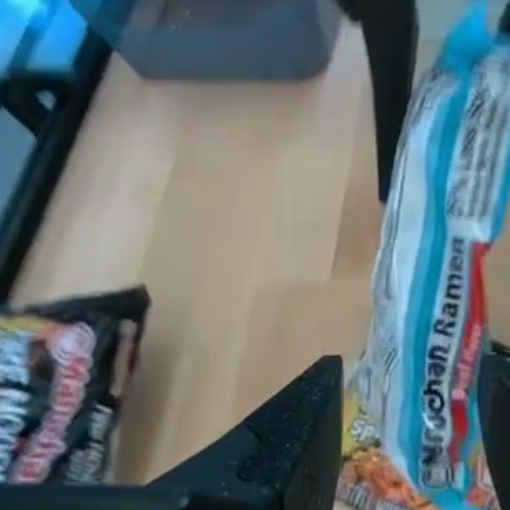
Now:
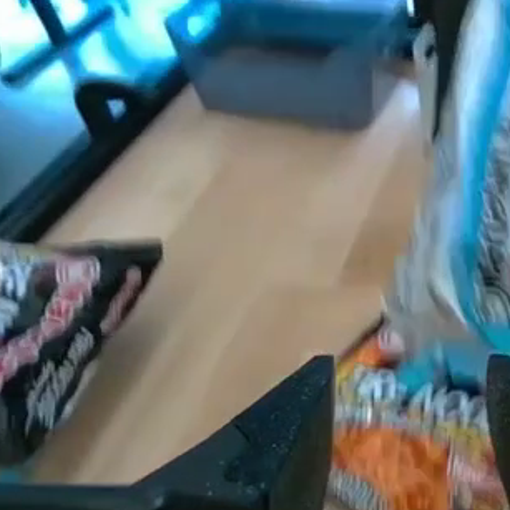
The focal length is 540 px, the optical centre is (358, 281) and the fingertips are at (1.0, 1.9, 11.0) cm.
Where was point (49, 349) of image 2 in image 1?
[71, 433]
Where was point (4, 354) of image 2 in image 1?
[32, 457]
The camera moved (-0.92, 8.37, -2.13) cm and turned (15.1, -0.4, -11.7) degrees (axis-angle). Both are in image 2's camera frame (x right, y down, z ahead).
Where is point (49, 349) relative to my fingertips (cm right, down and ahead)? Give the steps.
Same point in image 1: (71, 433)
Lens distortion: small
Without the rotation = (71, 433) rotated by (-15.1, 0.4, 11.7) degrees = (4, 530)
Shift in y = 530 - 349 = 181 px
Pixels from centre = 530 - 281 = 249 px
Depth = (focal length × move down - pixels from centre × move ahead) / shift = (540 × 8.37 - 249 × (-2.13)) / 181 = (4519.8 - (-530.37)) / 181 = 5050.17 / 181 = 27.9 cm
Right of the camera ≈ -16.2 cm
Down from the camera ≈ 3.6 cm
From the fingertips = (right, down, depth) - fingertips = (-16.2, 3.6, 27.9) - (1.0, 1.9, 11.0) = (-17.2, 1.7, 16.9) cm
Between the fingers? no
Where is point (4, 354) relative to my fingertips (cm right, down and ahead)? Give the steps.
Same point in image 1: (32, 457)
Lens distortion: small
Without the rotation = (32, 457) rotated by (-15.1, 0.4, 11.7) degrees = (-47, 549)
Shift in y = 549 - 354 = 195 px
Pixels from centre = 549 - 281 = 268 px
Depth = (focal length × move down - pixels from centre × move ahead) / shift = (540 × 8.37 - 268 × (-2.13)) / 195 = (4519.8 - (-570.84)) / 195 = 5090.64 / 195 = 26.1 cm
Right of the camera ≈ -17.4 cm
Down from the camera ≈ 3.6 cm
From the fingertips = (right, down, depth) - fingertips = (-17.4, 3.6, 26.1) - (1.0, 1.9, 11.0) = (-18.4, 1.7, 15.1) cm
Between the fingers? no
